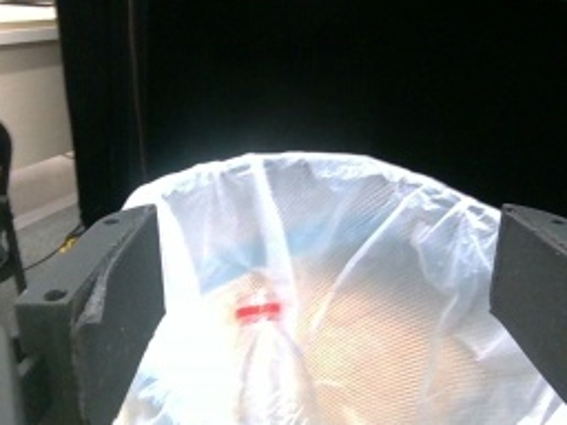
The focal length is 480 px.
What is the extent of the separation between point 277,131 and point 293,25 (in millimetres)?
325

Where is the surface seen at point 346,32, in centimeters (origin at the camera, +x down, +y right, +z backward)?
(-49.2, 17.2, -130.1)

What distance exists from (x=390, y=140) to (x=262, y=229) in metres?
1.10

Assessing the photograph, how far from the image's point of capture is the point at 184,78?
1615mm

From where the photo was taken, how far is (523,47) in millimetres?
1112

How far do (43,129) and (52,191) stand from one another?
13.43 inches

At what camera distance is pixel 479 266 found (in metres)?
0.30

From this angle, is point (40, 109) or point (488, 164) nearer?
point (488, 164)

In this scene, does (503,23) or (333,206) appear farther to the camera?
(503,23)

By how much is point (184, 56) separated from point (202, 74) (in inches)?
3.37

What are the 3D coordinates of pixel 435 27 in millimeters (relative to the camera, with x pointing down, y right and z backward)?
(-461, 377, -1187)

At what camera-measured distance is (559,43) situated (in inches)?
42.34

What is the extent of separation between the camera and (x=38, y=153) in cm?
177.6

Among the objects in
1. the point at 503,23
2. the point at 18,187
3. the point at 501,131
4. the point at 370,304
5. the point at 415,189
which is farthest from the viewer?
the point at 18,187

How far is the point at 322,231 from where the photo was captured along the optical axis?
34.2 cm

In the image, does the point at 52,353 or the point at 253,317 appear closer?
the point at 52,353

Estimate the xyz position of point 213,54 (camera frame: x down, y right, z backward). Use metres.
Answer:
(-0.509, -0.224, -1.533)

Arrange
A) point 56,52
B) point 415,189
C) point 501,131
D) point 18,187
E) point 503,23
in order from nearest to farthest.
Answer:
point 415,189 < point 503,23 < point 501,131 < point 56,52 < point 18,187

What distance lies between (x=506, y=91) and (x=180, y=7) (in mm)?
1006

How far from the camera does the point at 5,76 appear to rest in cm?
154.6

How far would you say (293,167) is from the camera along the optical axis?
0.32m

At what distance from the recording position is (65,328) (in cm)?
6.6

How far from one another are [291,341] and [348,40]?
1144mm
